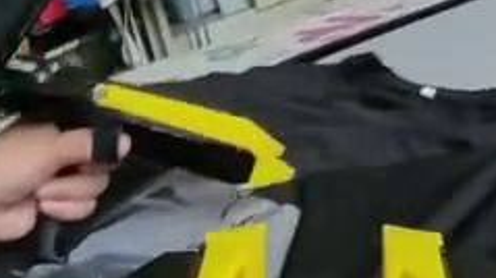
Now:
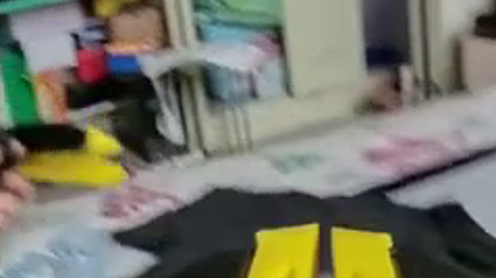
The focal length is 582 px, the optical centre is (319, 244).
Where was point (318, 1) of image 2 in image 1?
out of view
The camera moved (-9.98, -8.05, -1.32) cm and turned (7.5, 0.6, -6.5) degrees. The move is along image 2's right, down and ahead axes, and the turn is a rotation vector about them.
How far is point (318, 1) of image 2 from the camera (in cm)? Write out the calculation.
Match in image 1: out of view, so can't triangulate
Depth ≈ 315.1 cm
